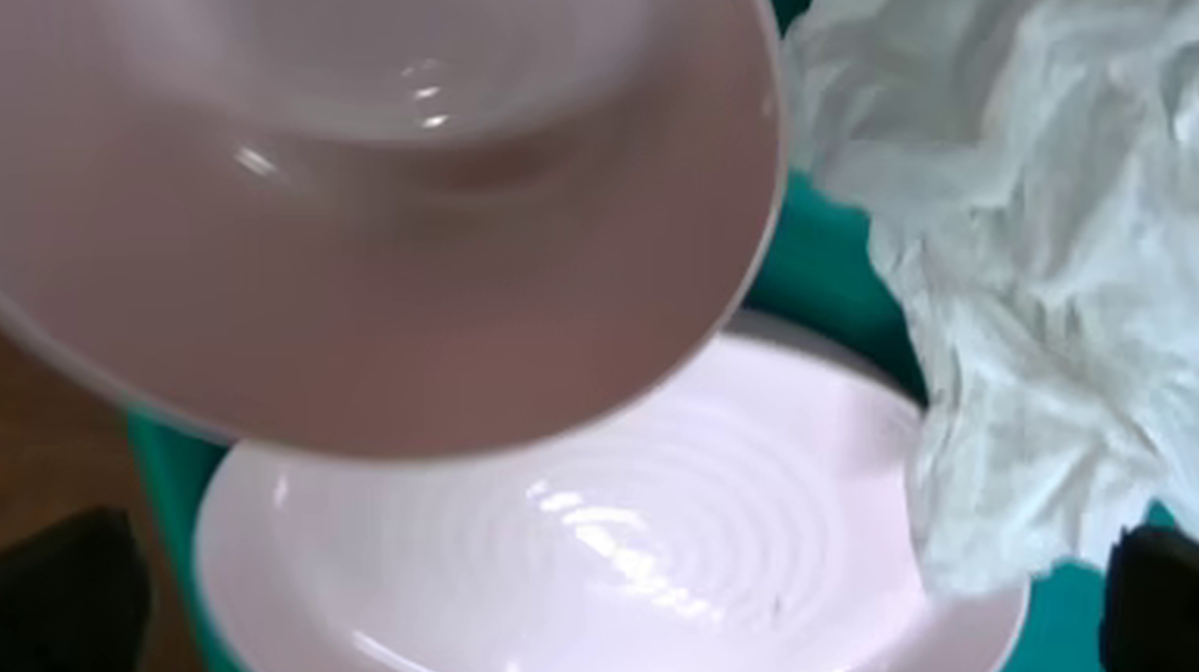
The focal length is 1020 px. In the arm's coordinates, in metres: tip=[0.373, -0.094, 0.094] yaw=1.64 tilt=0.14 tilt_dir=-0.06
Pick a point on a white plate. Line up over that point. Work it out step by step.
White plate: at (621, 592)
Where the gripper would land: (634, 135)
Error right in the image ≈ -0.003 m
Error up in the image ≈ -0.150 m
Image right, in the arm's axes = (cos(yaw), sin(yaw)) = (cos(1.64), sin(1.64)) = (-0.069, 0.998)
Image up, in the arm's axes = (-sin(yaw), cos(yaw)) = (-0.998, -0.069)
Move = error right * image right + error up * image up = -0.003 * (-0.069, 0.998) + (-0.150) * (-0.998, -0.069) = (0.150, 0.007) m
Target = tip + move = (0.373, -0.094) + (0.150, 0.007) = (0.523, -0.087) m
Length of the move = sqrt(0.150^2 + 0.007^2) = 0.150 m
Lined up already (within 0.02 m)? 0.150 >= 0.02, so no
